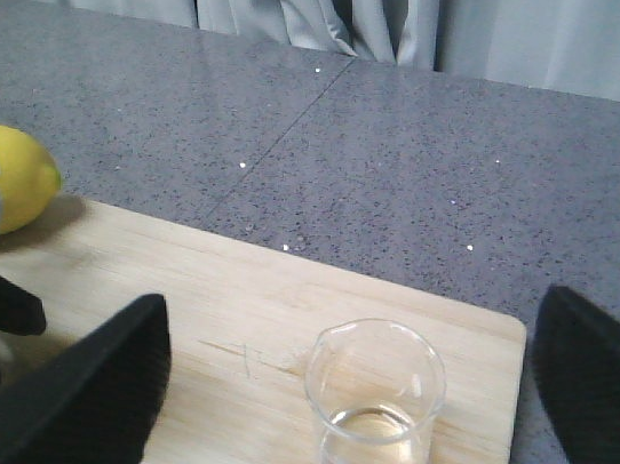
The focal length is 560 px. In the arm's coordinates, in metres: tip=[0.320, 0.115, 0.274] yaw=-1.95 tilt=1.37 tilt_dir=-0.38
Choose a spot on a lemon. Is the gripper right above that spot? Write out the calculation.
Lemon: at (26, 183)
Where the gripper would land: below the picture
Gap right in the picture ≈ -0.184 m
Gap up in the picture ≈ 0.186 m
Picture right, in the arm's axes = (cos(yaw), sin(yaw)) = (cos(-1.95), sin(-1.95)) = (-0.370, -0.929)
Picture up, in the arm's axes = (-sin(yaw), cos(yaw)) = (0.929, -0.370)
Move = gap right × picture right + gap up × picture up = -0.184 × (-0.370, -0.929) + 0.186 × (0.929, -0.370) = (0.241, 0.102) m
Goal = tip + move = (0.320, 0.115) + (0.241, 0.102) = (0.561, 0.217) m
Distance to move = √(0.241² + 0.102²) = 0.262 m
Lined up (within 0.02 m)? 0.262 ≥ 0.02, so no
